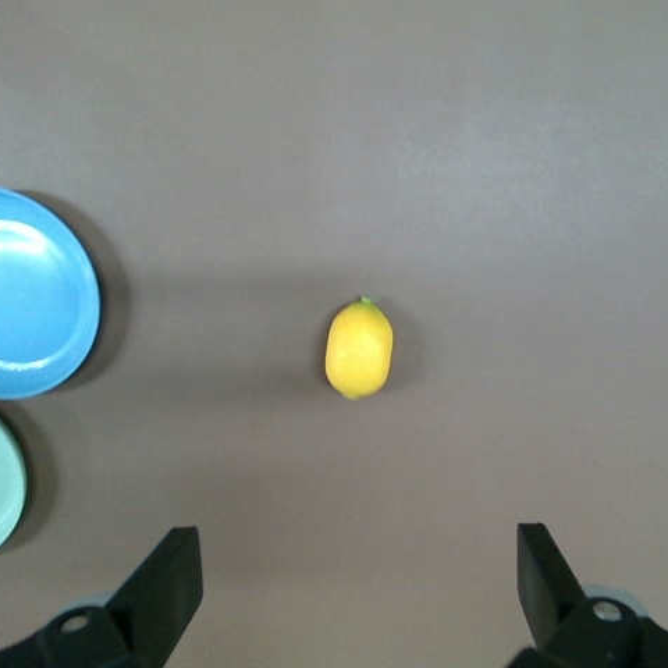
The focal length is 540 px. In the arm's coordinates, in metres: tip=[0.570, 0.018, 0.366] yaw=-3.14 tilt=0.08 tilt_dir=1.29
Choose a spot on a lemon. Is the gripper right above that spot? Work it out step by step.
Lemon: pixel (359, 340)
Where the gripper would land: (388, 334)
Error right in the picture ~ -0.024 m
Error up in the picture ~ -0.002 m
Picture right, in the arm's axes = (cos(yaw), sin(yaw)) = (cos(-3.14), sin(-3.14)) = (-1.000, -0.002)
Picture up, in the arm's axes = (-sin(yaw), cos(yaw)) = (0.002, -1.000)
Move = error right * picture right + error up * picture up = -0.024 * (-1.000, -0.002) + (-0.002) * (0.002, -1.000) = (0.024, 0.002) m
New position = tip + move = (0.570, 0.018) + (0.024, 0.002) = (0.594, 0.020) m
Distance to move = sqrt(0.024**2 + 0.002**2) = 0.024 m
Lined up (within 0.02 m)? 0.024 >= 0.02, so no
